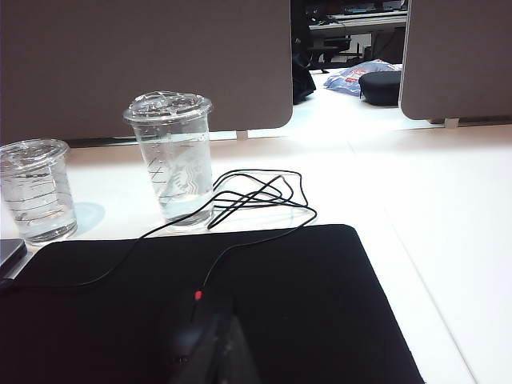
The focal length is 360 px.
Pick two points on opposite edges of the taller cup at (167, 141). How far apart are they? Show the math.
True size: about 15.5 cm
Opposite edges: (167, 91), (168, 221)
Size in pixels = sqrt((168 - 167)^2 + (221 - 91)^2) = 130 px
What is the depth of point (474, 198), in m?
0.47
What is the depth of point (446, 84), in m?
0.66
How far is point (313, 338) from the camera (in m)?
0.28
